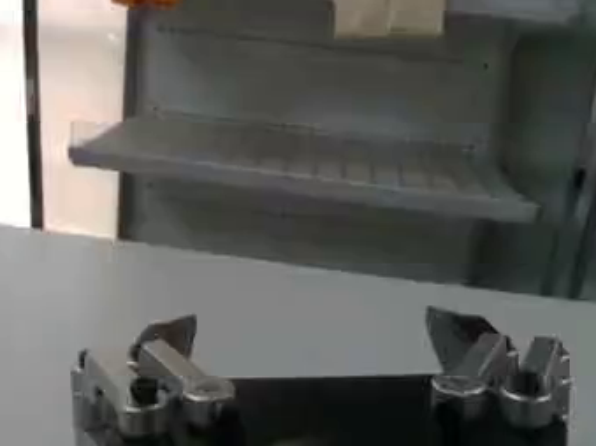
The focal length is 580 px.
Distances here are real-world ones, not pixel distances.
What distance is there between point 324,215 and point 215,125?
1.183 ft

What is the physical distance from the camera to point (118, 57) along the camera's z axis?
164.7 centimetres

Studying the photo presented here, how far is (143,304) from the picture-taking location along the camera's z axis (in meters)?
0.48

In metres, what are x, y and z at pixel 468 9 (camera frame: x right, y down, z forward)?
(0.298, -0.373, 1.001)

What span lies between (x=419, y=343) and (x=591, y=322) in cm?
18.3

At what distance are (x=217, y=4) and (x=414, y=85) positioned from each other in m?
0.51

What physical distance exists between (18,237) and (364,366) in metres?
0.36

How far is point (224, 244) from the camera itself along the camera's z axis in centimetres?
156.6

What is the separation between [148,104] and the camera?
1483 mm

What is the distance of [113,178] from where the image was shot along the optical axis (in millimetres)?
1722

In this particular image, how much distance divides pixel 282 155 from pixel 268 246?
1.296 feet

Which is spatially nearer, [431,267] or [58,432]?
[58,432]

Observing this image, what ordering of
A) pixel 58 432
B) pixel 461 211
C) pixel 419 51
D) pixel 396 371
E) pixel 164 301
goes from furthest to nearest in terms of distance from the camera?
1. pixel 419 51
2. pixel 461 211
3. pixel 164 301
4. pixel 396 371
5. pixel 58 432

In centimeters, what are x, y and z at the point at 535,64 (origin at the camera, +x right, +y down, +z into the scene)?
(51.9, -34.8, 125.5)

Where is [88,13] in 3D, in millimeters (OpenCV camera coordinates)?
(-592, -595, 1628)

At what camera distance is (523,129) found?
1289 millimetres

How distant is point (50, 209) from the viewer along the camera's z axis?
5.796 feet

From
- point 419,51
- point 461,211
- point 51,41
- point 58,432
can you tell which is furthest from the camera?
point 51,41

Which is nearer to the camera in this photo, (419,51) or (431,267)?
(419,51)

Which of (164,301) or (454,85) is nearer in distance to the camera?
(164,301)

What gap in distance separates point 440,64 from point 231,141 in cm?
53.5

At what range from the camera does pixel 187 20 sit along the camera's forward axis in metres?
1.41

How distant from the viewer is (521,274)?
3.871ft
